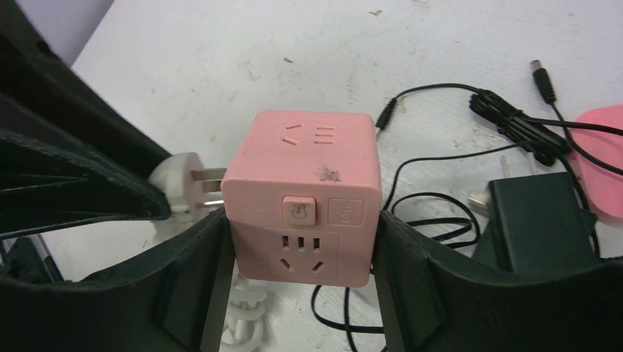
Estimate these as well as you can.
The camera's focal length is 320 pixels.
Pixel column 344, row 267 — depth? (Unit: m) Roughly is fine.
about 0.13 m
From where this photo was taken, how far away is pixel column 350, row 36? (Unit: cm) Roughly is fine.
about 29 cm
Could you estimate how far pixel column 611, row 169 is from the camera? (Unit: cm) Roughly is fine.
about 17 cm
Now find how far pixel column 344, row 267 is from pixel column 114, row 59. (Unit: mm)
about 489 mm
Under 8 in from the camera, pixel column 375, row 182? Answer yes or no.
yes
